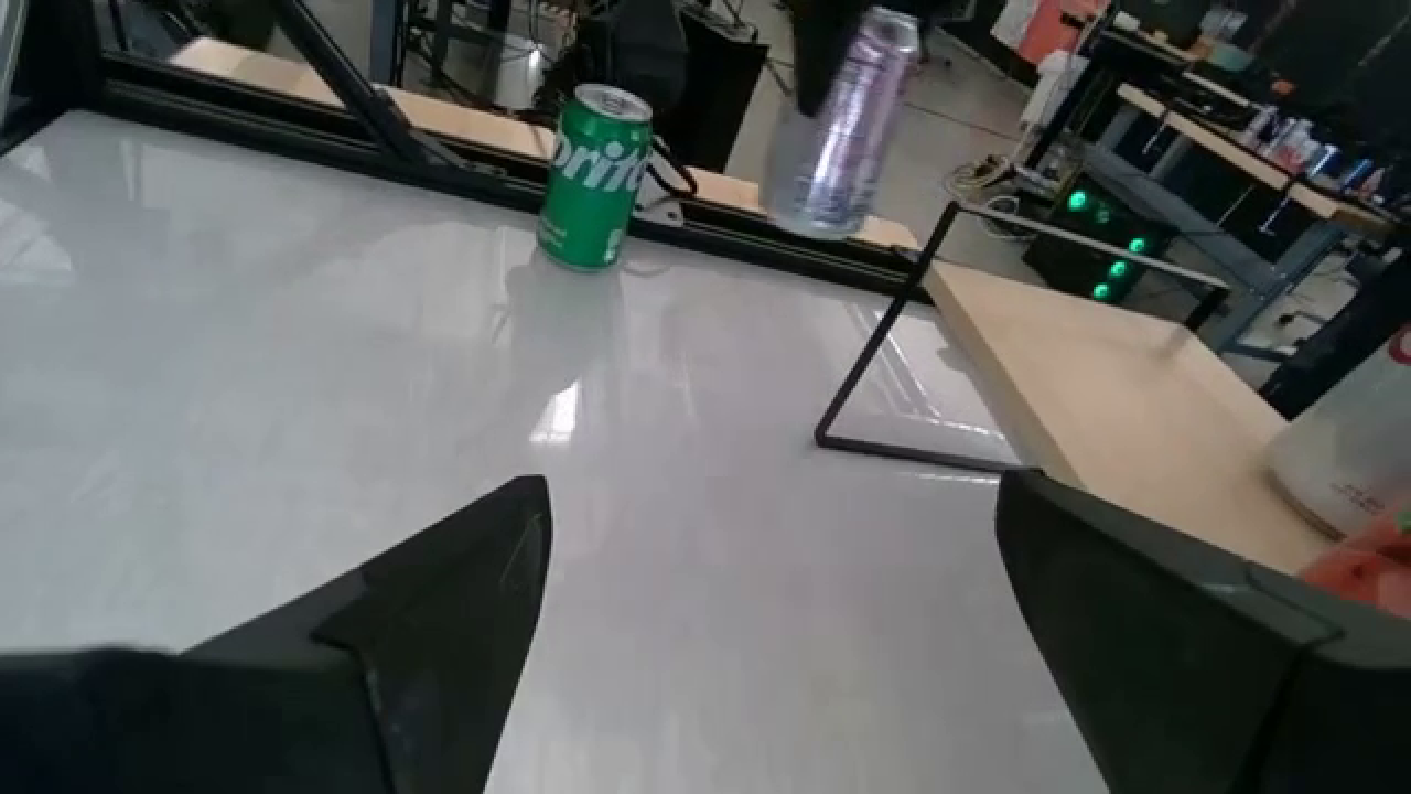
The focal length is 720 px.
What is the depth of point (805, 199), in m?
0.417
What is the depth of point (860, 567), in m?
0.409
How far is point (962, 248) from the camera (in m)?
3.459
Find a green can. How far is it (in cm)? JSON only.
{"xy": [605, 122], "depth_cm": 47.8}
